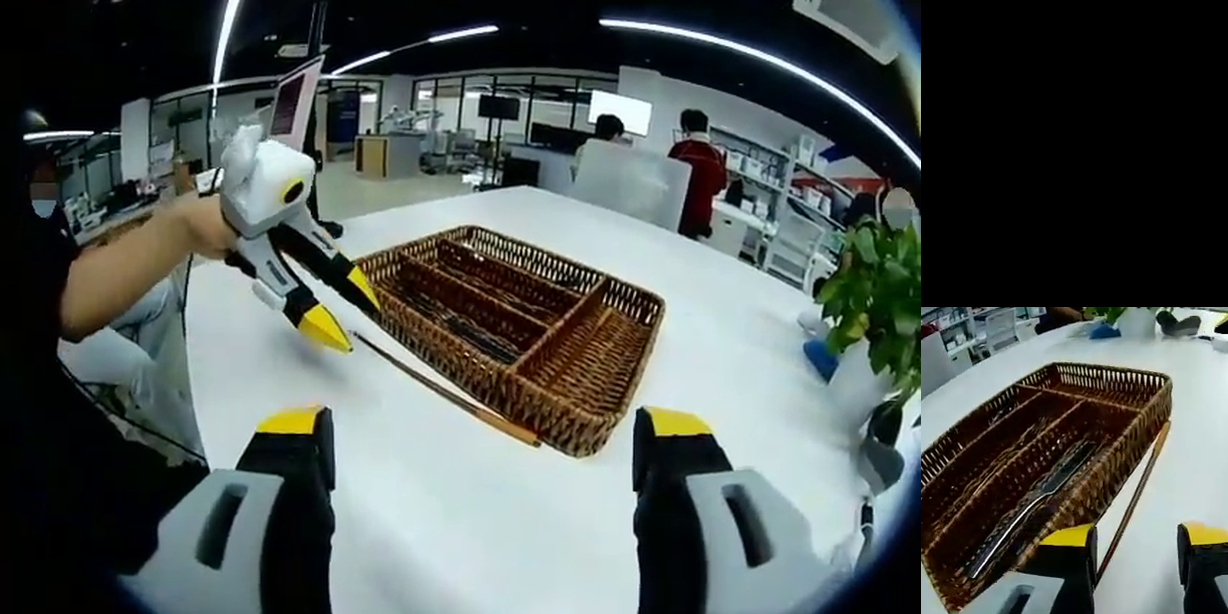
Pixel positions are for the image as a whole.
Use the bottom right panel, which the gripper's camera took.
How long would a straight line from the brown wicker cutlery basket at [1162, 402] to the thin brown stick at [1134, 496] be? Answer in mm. 117 millimeters
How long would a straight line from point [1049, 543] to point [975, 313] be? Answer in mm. 5095 millimeters
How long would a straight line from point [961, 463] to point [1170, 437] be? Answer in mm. 260 millimeters
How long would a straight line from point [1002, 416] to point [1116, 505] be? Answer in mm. 244 millimeters
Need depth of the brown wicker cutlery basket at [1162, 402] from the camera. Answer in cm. 23 centimeters
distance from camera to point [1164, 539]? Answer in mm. 156 millimeters
